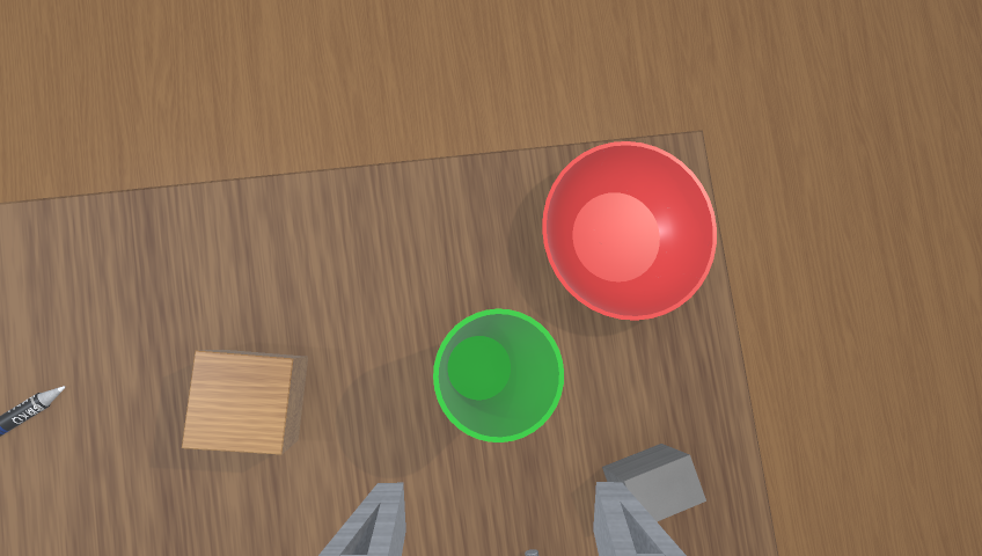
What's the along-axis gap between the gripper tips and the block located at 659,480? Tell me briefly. Something like 258 millimeters.
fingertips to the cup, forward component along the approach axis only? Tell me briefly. Looks like 315 millimeters.
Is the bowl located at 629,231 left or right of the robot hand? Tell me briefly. Right.
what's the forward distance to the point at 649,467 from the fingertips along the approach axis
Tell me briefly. The point at 649,467: 267 millimeters.
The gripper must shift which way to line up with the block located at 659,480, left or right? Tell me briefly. Right for the block located at 659,480.
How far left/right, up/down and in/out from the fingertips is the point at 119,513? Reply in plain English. 251 millimeters left, 207 millimeters down and 252 millimeters forward in the gripper frame.
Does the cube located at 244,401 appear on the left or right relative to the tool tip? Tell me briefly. Looks like left.
